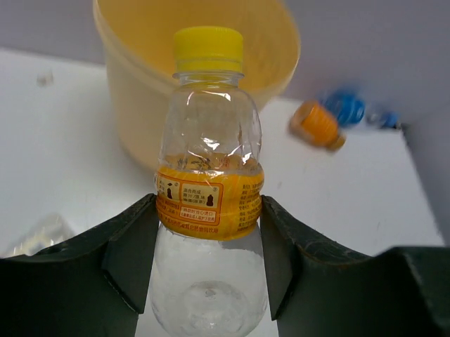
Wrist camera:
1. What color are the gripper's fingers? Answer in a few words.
They are black.
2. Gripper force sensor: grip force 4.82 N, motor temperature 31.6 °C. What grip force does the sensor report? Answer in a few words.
4.82 N
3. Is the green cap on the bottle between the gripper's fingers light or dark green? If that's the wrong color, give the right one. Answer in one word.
Yellow
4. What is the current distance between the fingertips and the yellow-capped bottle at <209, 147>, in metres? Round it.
around 0.04 m
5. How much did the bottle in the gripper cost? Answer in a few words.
Can't tell from the photo.
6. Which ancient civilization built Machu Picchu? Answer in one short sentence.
The Inca built Machu Picchu.
